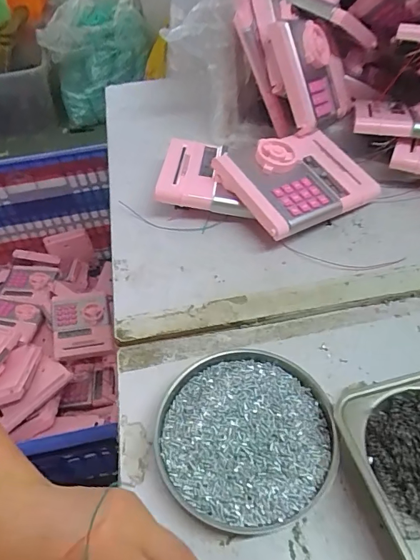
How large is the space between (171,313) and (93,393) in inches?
24.48

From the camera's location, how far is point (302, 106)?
521 mm

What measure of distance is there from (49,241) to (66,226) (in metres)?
0.072

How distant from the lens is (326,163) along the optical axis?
512 millimetres

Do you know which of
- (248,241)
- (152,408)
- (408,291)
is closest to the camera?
(152,408)

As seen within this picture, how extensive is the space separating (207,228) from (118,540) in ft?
1.144

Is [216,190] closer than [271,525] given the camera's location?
No

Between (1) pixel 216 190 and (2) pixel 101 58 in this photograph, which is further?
(2) pixel 101 58

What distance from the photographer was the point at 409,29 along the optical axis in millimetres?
491

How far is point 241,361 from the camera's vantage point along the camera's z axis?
36.1 centimetres

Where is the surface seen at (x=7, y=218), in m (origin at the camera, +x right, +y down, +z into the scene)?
(-0.598, -0.180, 1.221)

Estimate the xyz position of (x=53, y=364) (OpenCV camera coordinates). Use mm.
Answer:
(-341, 184, 899)

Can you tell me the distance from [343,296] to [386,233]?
0.373 feet

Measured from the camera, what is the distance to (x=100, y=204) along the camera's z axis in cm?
126.0

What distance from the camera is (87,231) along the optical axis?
4.295 ft

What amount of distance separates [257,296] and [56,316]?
70.1 centimetres

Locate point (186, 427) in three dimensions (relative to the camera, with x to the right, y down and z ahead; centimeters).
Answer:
(-1.8, 11.5, 32.2)

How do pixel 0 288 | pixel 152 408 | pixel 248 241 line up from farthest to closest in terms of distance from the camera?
pixel 0 288 > pixel 248 241 > pixel 152 408

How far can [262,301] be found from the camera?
414 mm

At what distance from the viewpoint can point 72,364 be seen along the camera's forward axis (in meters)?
0.958

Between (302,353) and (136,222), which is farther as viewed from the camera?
(136,222)

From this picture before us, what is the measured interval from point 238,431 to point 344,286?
19.3 cm

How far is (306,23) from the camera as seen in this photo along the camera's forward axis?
1.729 feet
